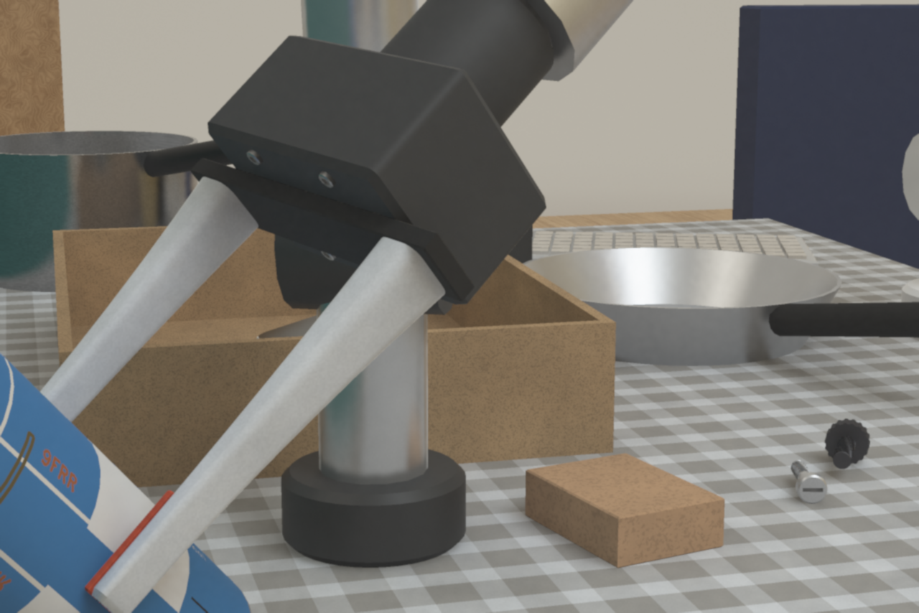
The camera depth at the pan located at (714, 289) is 1302 millimeters.
Measured from the camera, point (782, 347) sits behind point (496, 376) by 243 millimeters.
The distance from the camera to the bolt located at (808, 483) comes out to 835 millimeters.
The image puts the pot located at (87, 191) at a depth of 1355 millimeters.
The camera depth at the box located at (624, 509) is 754 millimeters.
